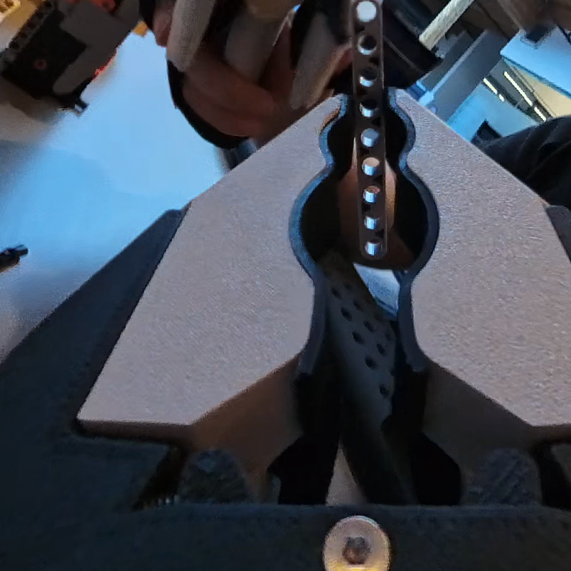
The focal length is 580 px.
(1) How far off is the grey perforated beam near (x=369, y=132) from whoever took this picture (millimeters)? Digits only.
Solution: 125
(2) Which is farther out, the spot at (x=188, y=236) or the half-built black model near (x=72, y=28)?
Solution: half-built black model near (x=72, y=28)
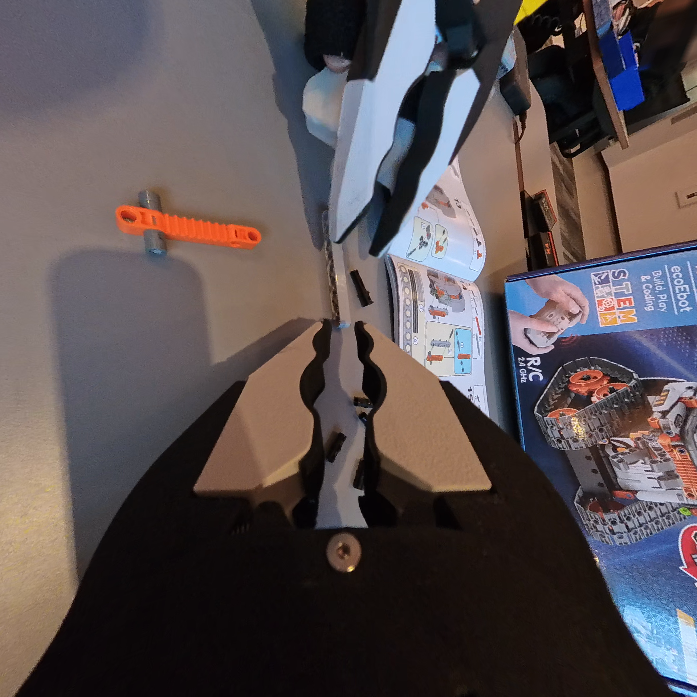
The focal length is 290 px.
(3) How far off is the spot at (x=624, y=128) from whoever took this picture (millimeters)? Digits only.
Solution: 1747
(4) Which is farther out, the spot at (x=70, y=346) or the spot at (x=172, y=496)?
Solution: spot at (x=70, y=346)
